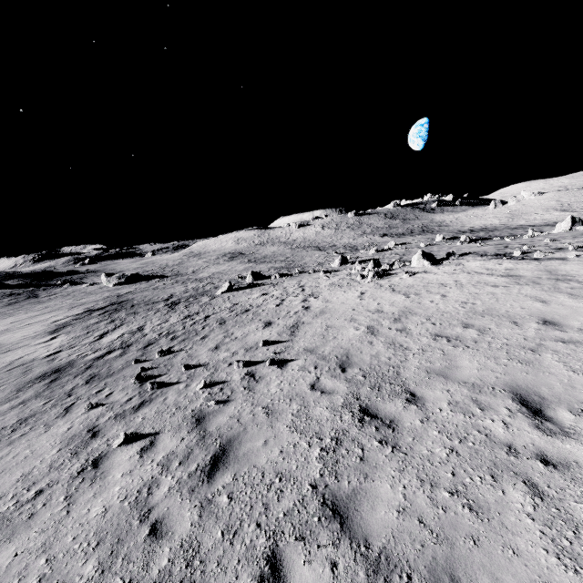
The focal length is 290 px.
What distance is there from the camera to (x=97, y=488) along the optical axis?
543cm

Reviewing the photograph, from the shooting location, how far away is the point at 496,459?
4406mm

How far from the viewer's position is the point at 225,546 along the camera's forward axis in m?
3.94

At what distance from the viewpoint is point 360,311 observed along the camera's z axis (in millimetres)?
13000

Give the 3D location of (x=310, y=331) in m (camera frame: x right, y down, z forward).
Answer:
(0.76, 1.60, 11.80)

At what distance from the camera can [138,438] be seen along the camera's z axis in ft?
22.2

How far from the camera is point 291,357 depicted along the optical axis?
31.4ft

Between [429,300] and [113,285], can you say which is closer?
[429,300]

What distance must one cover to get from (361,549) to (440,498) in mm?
1301

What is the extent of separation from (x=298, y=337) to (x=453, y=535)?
8.10m

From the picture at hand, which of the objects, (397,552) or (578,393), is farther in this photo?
(578,393)

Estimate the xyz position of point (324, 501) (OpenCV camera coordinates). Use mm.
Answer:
(490, 3095, 4297)

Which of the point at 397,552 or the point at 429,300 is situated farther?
the point at 429,300

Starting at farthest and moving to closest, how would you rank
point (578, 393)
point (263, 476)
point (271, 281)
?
point (271, 281) → point (578, 393) → point (263, 476)

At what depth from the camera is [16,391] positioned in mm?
11656

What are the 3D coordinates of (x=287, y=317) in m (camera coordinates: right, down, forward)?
(-0.21, 1.31, 14.70)

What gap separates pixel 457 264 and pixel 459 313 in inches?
355

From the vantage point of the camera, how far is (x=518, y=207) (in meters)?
70.8

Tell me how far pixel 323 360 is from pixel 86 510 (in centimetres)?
613

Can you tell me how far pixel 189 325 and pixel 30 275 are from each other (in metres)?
87.3

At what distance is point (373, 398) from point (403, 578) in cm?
342

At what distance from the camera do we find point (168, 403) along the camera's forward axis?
26.9ft

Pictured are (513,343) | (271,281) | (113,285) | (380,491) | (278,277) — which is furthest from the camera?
(113,285)
